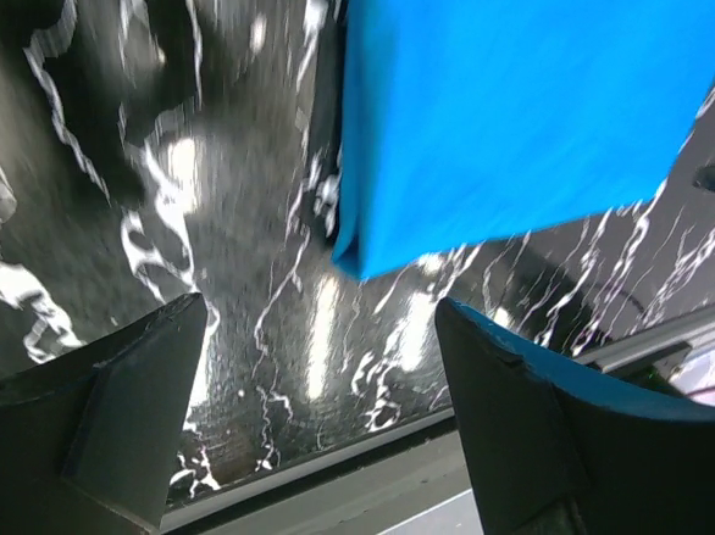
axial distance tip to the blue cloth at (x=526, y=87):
11.4 cm.
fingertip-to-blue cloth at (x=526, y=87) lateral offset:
Right 9.2 cm.
